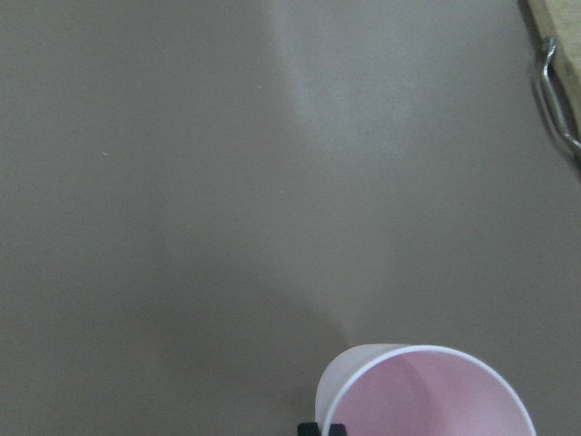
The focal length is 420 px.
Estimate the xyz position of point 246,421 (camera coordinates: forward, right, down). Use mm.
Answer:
(241, -25, 115)

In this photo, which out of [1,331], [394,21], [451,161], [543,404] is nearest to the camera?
[1,331]

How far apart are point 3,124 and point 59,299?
124 millimetres

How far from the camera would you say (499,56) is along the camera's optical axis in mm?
344

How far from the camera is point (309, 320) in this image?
0.263 m

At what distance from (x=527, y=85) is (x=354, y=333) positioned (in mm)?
245

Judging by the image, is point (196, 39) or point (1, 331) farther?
point (196, 39)

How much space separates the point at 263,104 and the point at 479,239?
7.06 inches

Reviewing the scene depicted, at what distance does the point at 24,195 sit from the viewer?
0.264 meters

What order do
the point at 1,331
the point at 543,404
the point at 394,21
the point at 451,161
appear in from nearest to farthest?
1. the point at 1,331
2. the point at 543,404
3. the point at 451,161
4. the point at 394,21

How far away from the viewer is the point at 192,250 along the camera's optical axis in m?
0.267

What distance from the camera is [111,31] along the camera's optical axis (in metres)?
0.307

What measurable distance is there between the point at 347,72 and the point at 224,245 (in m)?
0.163

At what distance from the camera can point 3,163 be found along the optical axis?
0.880 ft

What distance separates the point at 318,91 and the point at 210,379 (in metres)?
0.211

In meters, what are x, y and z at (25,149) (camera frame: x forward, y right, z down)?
(0.273, -0.172, -0.046)

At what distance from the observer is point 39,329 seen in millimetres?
242

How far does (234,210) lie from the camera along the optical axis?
0.278 meters

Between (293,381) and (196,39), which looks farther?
(196,39)

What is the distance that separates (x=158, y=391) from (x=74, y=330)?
60 millimetres

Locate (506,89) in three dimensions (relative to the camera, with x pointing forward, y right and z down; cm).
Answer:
(33.5, 17.1, -10.4)

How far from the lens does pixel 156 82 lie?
0.299 metres
